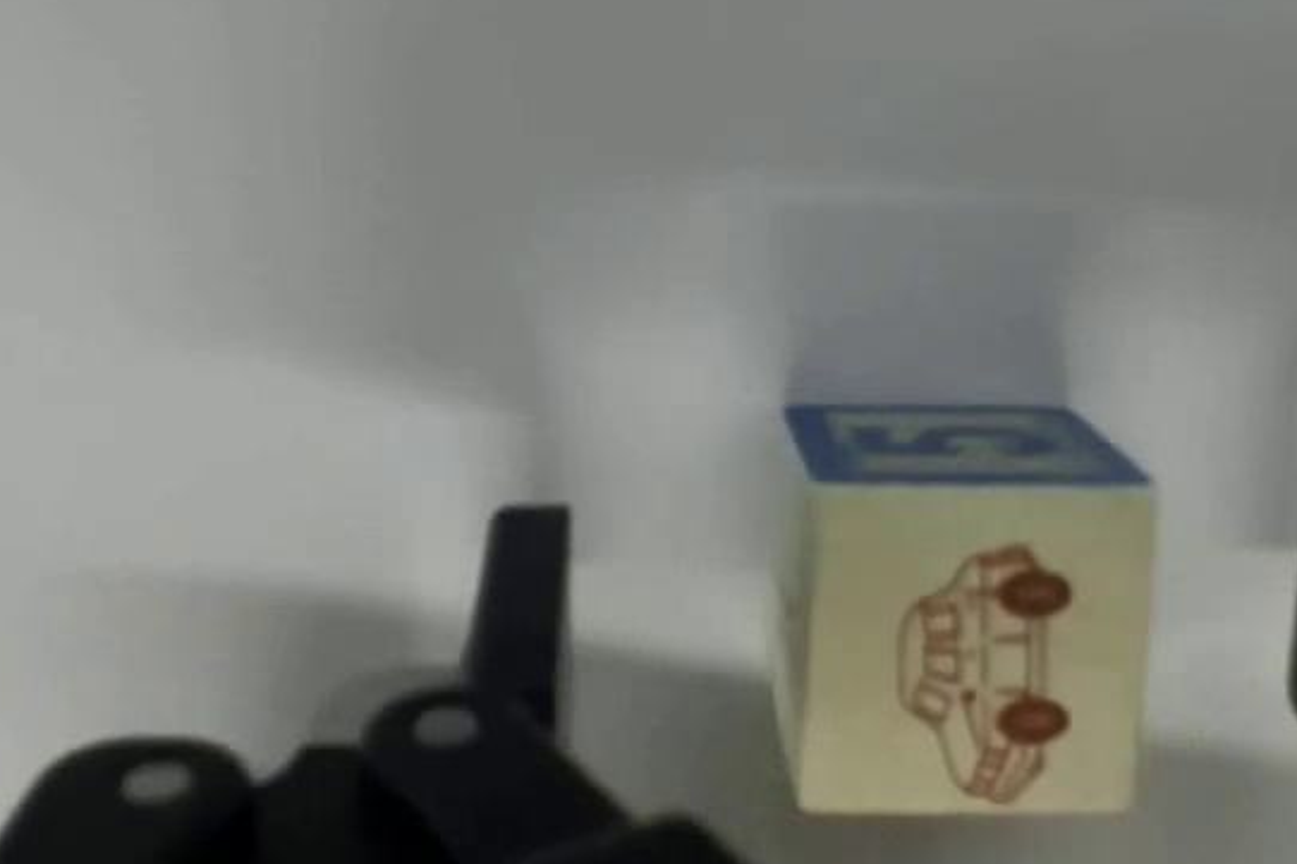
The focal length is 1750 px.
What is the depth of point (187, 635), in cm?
17.6
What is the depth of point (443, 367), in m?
0.170
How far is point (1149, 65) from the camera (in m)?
0.164
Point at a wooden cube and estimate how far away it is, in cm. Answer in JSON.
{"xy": [967, 554], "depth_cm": 14.8}
